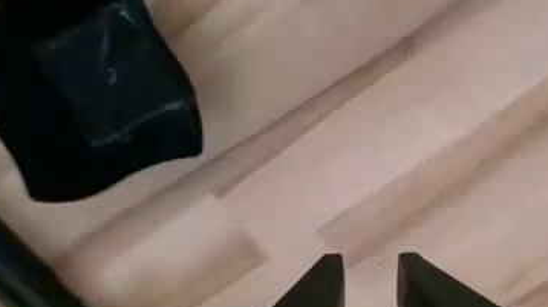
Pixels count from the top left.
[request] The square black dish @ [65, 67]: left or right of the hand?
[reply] left
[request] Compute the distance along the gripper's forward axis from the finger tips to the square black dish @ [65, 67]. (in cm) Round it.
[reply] approx. 12 cm
